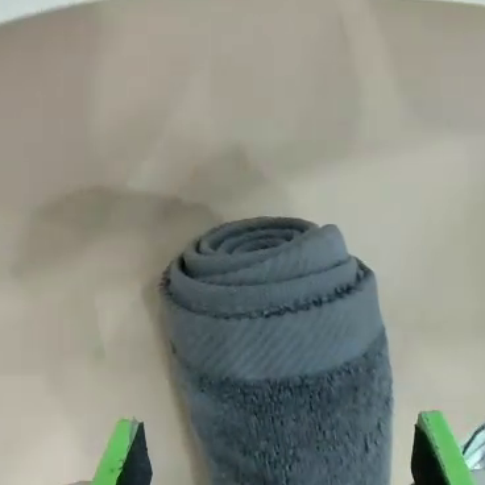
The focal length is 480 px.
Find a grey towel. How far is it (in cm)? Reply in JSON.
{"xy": [276, 323], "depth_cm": 14.0}
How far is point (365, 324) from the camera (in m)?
0.15
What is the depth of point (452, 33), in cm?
25.1
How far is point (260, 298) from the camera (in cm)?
14.0
